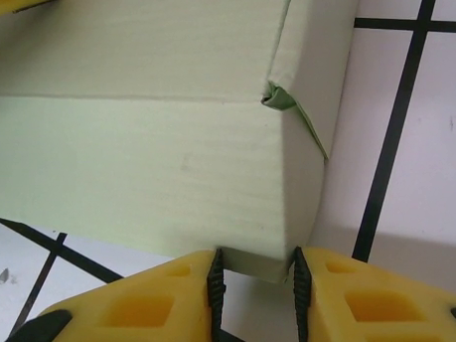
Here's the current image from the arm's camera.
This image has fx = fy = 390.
(1) Side of the paper box @ [152, 32] with respect to the end effector: left or right?
Solution: left
(2) Along the gripper's pointing direction, would the paper box @ [152, 32] lie beyond a 2 centimeters advance? Answer yes or no.
Solution: yes
(3) What vertical correction in the tool frame aligns the tool tip with the paper box @ [152, 32] (centimetres)? Roughly is fine. Digits only. Positive means up.
Solution: +5
